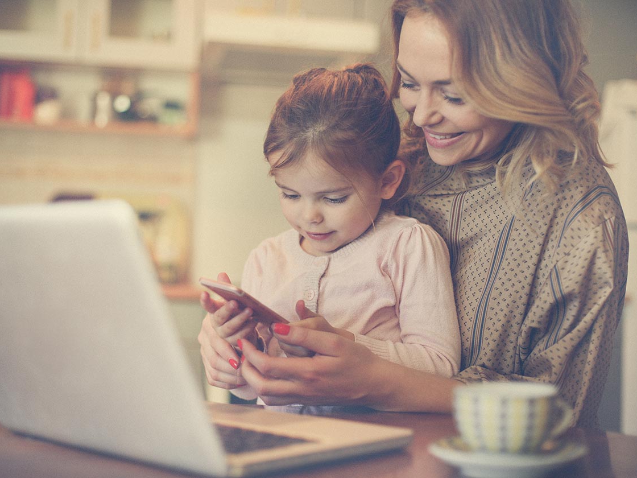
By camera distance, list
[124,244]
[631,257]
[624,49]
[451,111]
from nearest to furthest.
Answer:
[124,244] → [451,111] → [631,257] → [624,49]

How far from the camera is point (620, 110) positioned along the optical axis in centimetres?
325

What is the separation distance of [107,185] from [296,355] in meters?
2.81

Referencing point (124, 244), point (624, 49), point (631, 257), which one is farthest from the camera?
point (624, 49)

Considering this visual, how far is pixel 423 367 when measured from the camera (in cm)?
111

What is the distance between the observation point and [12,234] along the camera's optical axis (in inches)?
23.6

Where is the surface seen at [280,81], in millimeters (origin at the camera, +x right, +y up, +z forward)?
(-195, 797, 3697)

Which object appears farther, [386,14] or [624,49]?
[624,49]

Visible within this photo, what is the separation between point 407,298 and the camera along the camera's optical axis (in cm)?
120

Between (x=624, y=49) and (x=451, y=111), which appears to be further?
(x=624, y=49)

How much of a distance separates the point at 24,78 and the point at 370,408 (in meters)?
2.78

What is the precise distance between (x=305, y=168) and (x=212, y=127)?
8.51 feet

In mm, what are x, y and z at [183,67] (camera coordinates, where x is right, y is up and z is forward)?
(-617, 783, 3330)

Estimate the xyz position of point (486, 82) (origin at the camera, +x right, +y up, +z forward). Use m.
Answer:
(0.26, 0.24, 1.14)

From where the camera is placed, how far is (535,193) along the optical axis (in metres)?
1.19

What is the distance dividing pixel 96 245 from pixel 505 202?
2.79 feet

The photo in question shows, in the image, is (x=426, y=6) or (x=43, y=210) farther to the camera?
(x=426, y=6)

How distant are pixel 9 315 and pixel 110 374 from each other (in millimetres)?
134

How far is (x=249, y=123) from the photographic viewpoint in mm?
3702

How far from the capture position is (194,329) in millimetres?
3034

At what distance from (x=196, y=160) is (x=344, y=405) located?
2.75 meters

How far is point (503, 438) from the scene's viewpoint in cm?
59

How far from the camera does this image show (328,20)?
117 inches
